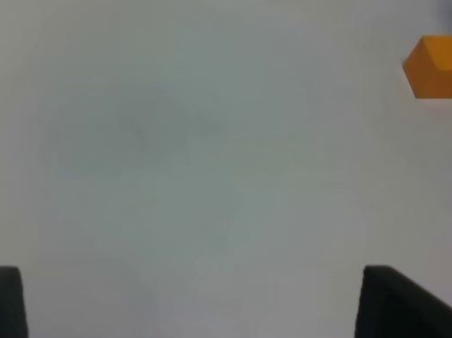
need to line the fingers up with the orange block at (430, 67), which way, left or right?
Right
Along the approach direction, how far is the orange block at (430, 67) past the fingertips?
0.325 m
